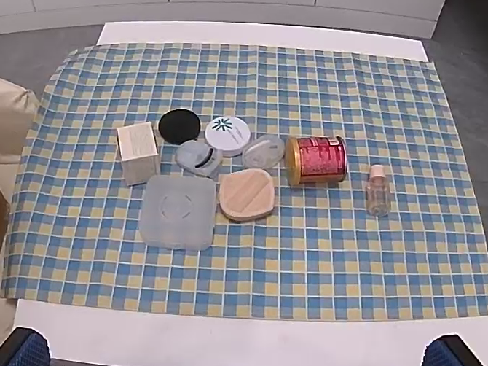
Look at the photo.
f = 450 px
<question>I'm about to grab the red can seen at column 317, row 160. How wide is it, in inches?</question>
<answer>2.8 inches</answer>
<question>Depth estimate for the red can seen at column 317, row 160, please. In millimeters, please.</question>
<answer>504 millimeters</answer>
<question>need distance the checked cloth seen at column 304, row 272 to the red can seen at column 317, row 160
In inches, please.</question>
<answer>5.0 inches</answer>
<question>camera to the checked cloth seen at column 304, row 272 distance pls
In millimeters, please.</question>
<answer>488 millimeters</answer>
